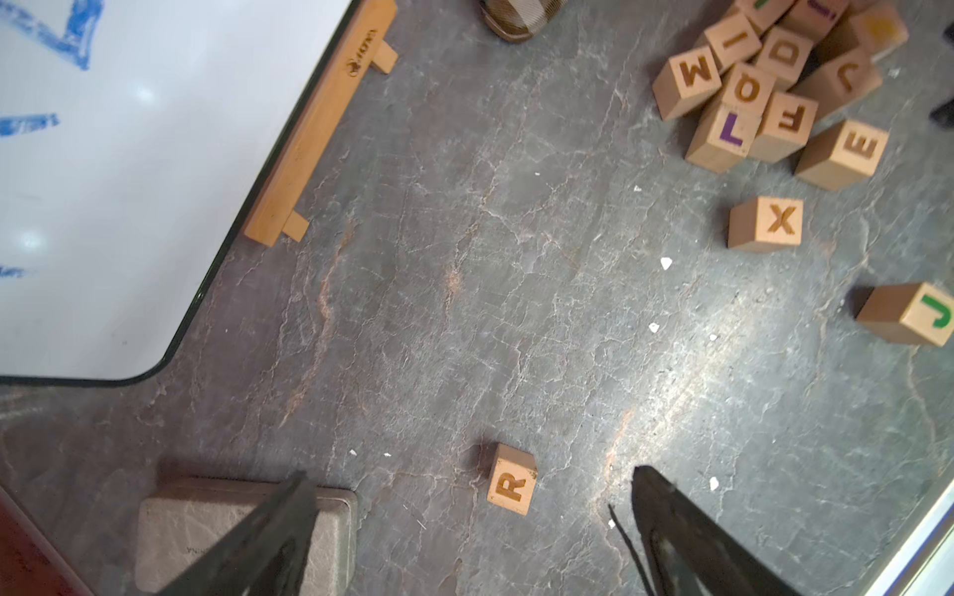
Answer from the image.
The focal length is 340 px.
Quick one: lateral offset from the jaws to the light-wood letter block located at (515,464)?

30mm right.

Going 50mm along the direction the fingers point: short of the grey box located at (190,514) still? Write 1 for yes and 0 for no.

1

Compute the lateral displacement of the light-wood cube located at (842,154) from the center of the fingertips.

For the light-wood cube located at (842,154): 257mm right.

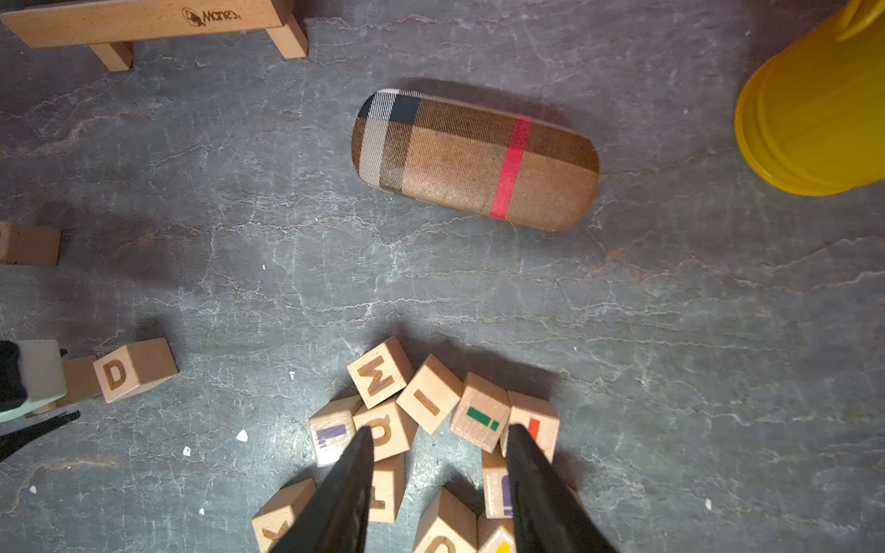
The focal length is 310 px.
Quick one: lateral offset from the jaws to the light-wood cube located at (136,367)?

217mm left.

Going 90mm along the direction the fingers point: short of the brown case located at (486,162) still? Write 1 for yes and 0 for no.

1

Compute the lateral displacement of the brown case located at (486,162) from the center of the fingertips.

For the brown case located at (486,162): 29mm right.

